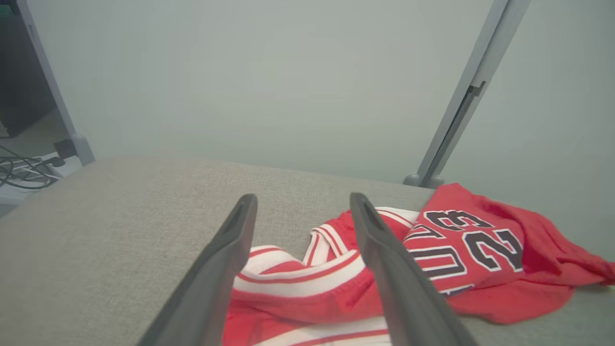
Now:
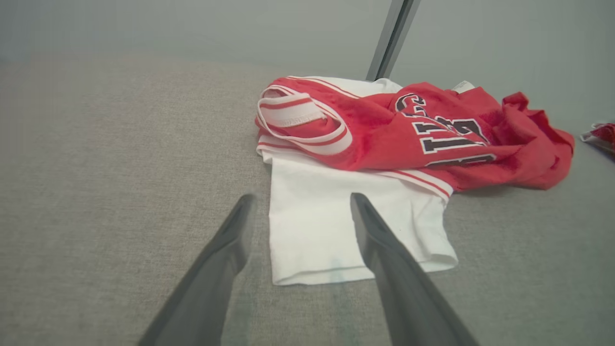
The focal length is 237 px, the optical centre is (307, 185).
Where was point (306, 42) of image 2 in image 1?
[360, 135]
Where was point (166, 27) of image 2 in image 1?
[232, 121]
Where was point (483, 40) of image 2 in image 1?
[548, 134]
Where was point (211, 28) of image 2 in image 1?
[272, 123]
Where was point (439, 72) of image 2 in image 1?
[499, 162]
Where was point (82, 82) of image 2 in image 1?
[161, 215]
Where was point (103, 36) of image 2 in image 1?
[176, 126]
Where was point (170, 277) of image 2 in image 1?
out of view
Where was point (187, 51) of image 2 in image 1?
[248, 141]
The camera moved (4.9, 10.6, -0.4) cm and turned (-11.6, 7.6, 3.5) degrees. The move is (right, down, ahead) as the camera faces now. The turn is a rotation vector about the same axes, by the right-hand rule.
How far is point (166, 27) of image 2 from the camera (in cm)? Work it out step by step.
In image 1: (232, 121)
Lens distortion: too large to triangulate
Estimated depth ≈ 53.0 cm
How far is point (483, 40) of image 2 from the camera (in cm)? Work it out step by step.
In image 1: (548, 134)
Lens distortion: too large to triangulate
Estimated depth ≈ 61.4 cm
